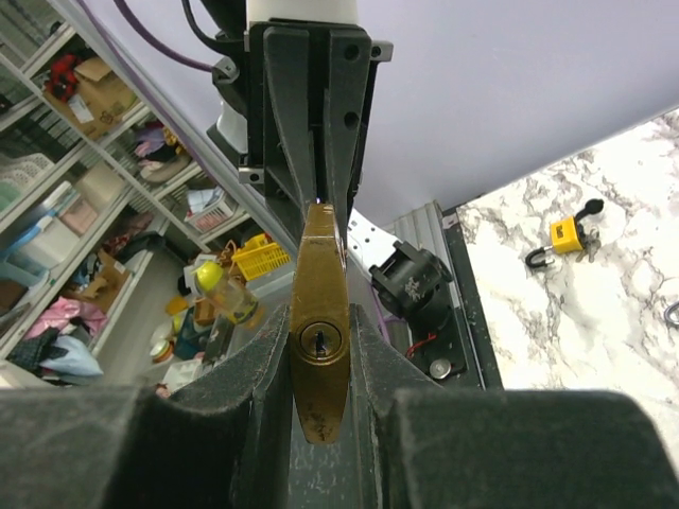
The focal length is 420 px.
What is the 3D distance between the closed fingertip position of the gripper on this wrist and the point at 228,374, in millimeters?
67

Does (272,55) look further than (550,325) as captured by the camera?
No

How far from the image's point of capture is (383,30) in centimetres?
63.5

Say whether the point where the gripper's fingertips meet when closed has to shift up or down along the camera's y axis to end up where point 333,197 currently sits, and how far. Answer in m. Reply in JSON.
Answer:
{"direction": "up", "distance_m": 0.049}

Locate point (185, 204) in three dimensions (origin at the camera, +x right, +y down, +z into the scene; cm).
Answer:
(-95.1, -31.9, 251.4)

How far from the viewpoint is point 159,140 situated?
7.345 ft

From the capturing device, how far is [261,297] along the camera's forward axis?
96.1 cm

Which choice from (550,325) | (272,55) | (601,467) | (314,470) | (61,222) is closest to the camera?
(601,467)

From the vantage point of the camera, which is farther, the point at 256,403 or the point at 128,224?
the point at 128,224

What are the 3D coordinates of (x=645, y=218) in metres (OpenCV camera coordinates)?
(0.400, -0.050, 0.543)

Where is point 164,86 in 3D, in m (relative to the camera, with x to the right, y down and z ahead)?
(-0.294, -0.282, 0.684)

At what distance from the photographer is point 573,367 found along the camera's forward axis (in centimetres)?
47.2

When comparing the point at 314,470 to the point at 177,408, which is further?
the point at 314,470

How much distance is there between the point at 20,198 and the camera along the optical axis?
1881 millimetres

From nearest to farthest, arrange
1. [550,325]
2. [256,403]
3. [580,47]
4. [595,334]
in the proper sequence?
1. [256,403]
2. [595,334]
3. [550,325]
4. [580,47]

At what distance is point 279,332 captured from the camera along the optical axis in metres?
0.112

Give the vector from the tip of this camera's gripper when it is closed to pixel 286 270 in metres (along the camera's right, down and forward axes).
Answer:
(-0.123, 0.013, 0.825)

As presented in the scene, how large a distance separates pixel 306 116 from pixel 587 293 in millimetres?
468

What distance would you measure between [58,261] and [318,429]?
2250 millimetres

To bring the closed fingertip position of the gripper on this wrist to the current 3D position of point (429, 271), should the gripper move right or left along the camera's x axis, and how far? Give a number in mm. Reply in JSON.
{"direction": "right", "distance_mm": 119}

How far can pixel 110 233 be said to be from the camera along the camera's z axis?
2508 mm

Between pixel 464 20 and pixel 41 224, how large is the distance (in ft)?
6.680

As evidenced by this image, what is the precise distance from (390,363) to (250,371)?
1.17 inches

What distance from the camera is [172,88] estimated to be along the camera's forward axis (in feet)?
2.249

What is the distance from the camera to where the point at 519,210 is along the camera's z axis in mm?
687

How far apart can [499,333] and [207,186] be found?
2.207m

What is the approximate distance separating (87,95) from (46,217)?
0.609 meters
